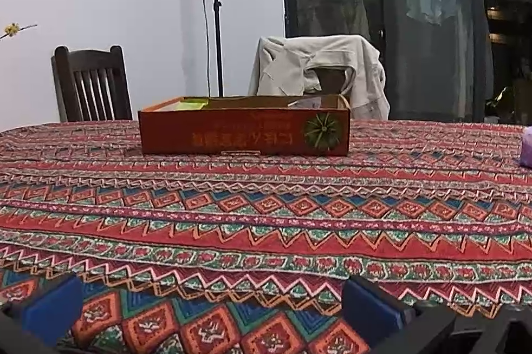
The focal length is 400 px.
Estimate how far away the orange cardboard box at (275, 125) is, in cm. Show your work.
True size ≈ 31.9 cm
Opposite edges: (140, 125), (349, 125)
Apparent size = 349 - 140 = 209 px
Distance from the camera = focal length · true size / apparent size = 400 · 31.9 / 209 = 61.1 cm
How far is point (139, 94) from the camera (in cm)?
173.9
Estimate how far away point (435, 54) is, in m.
2.286
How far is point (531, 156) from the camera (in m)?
0.448
